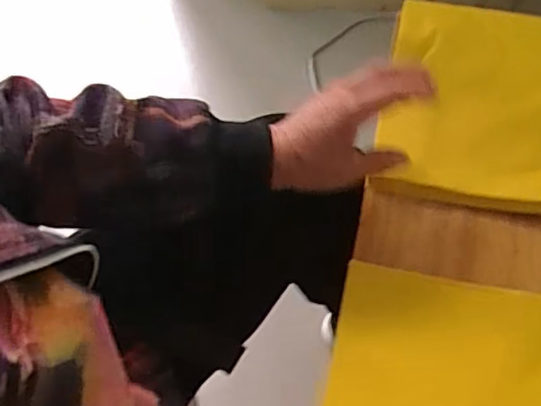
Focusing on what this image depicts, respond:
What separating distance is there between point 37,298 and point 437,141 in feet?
1.138

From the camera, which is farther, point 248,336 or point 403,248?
point 248,336

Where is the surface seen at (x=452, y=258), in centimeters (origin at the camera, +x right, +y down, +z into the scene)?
(15.4, 4.7, 46.0)

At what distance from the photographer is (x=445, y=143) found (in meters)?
0.487

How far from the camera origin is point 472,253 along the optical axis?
18.02 inches

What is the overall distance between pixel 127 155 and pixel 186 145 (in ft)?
0.129

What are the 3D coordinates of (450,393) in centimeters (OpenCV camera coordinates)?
(13.0, 13.6, 39.5)

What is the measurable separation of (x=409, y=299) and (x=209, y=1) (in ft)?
3.145

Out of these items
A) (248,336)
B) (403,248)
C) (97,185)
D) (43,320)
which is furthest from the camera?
(248,336)

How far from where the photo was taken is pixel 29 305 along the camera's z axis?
26.7cm

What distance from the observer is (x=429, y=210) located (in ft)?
1.531

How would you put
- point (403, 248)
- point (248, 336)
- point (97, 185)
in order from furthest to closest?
point (248, 336) > point (403, 248) > point (97, 185)

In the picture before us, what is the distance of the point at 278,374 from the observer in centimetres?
87.1

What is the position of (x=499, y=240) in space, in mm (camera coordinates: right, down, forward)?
(192, 32, 454)

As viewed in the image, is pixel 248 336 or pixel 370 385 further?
pixel 248 336

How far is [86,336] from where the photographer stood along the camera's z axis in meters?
0.296

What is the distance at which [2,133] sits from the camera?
1.097 ft

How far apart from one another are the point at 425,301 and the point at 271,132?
0.173 metres

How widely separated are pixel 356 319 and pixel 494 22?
0.327 meters

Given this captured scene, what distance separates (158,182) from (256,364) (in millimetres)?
539

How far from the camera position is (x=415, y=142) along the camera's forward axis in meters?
0.482

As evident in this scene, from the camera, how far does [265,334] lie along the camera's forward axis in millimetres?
880

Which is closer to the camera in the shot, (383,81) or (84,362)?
(84,362)
